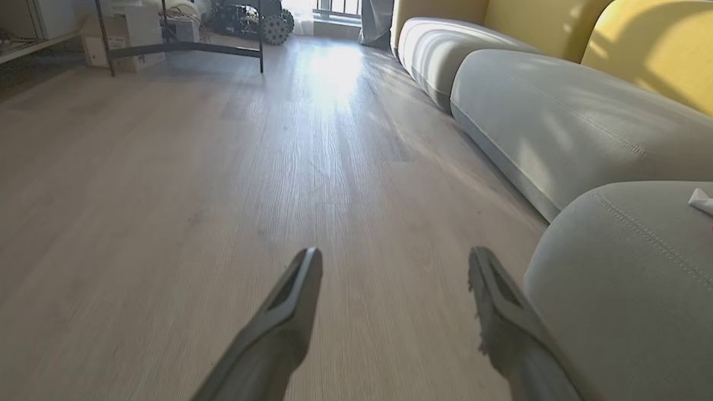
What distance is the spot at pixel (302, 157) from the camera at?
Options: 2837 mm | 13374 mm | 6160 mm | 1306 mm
1306 mm

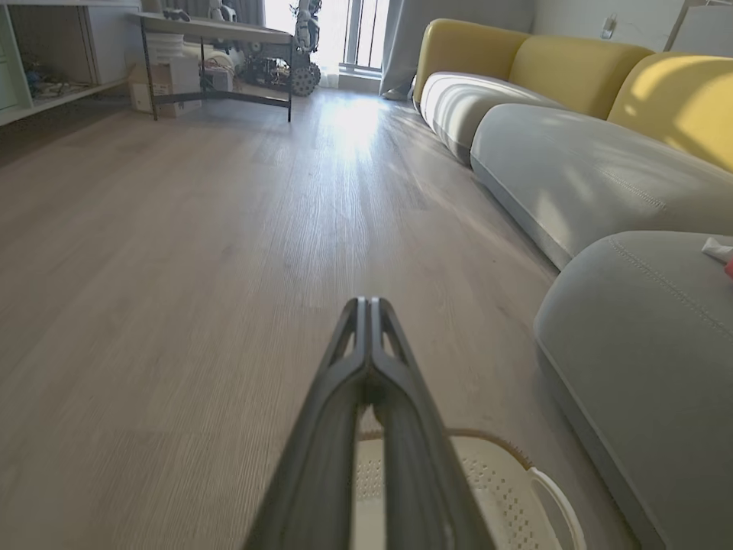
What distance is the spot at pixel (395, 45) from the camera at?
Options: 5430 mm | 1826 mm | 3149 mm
3149 mm

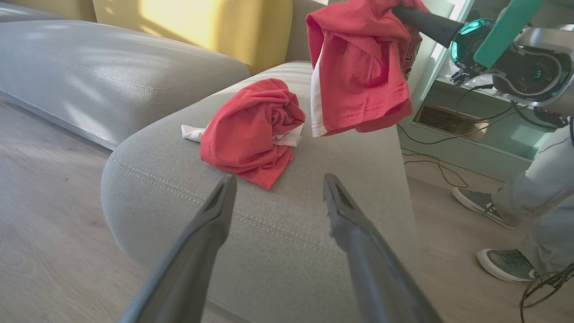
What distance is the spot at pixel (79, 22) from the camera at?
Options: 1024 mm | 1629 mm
1024 mm

